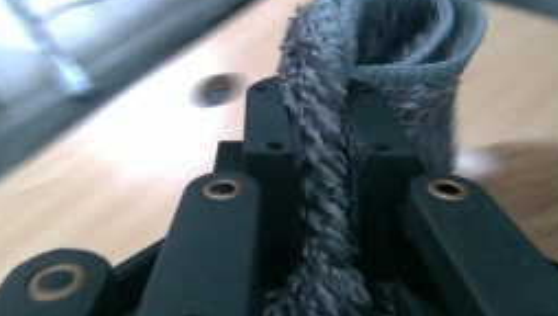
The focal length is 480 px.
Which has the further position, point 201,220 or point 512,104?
point 512,104

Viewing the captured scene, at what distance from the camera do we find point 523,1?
1.362 meters

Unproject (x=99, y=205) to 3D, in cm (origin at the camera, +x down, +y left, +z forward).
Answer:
(4.0, 15.3, 41.0)

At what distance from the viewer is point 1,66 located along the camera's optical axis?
6.062ft

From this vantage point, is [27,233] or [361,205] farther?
[27,233]

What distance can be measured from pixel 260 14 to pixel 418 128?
1.489ft

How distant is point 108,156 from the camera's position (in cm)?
44.8

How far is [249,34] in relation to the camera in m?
0.526

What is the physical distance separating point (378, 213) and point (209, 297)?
4.1cm

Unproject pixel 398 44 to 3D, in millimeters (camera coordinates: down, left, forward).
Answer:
(-35, -37, 146)

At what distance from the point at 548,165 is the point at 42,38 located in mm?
1844

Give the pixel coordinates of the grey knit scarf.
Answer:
[385, 47]

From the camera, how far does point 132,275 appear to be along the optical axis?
0.238 feet

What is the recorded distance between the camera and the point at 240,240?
6.6cm

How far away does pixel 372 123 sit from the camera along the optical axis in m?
0.093

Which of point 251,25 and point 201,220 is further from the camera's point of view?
point 251,25

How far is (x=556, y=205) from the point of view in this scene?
0.301 metres
